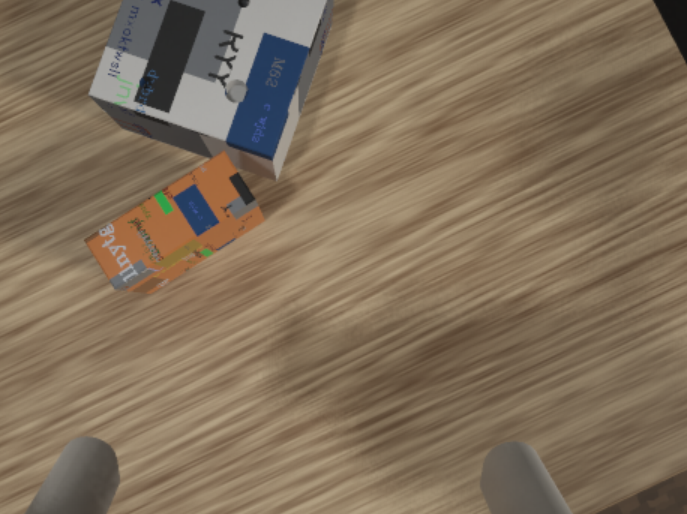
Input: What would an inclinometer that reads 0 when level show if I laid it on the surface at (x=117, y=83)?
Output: 0°
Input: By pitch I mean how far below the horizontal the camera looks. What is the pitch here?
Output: 83°
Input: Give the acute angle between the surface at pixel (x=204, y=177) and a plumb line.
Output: 90°
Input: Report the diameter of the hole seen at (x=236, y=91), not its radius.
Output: 0.01 m
